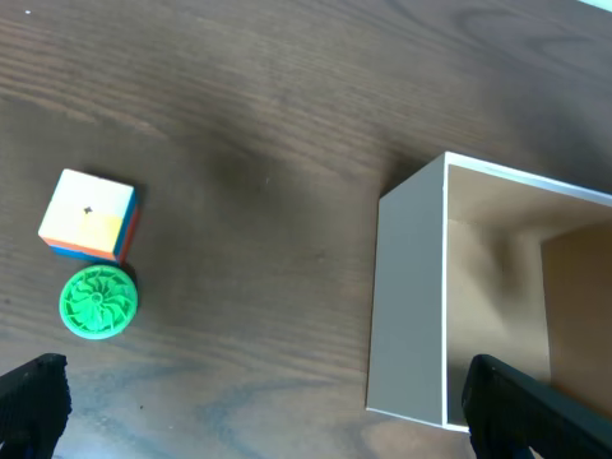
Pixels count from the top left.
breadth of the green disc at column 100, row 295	5.1 centimeters.
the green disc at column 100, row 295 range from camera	28.8 centimeters.
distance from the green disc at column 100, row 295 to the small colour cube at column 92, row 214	5.6 centimeters.
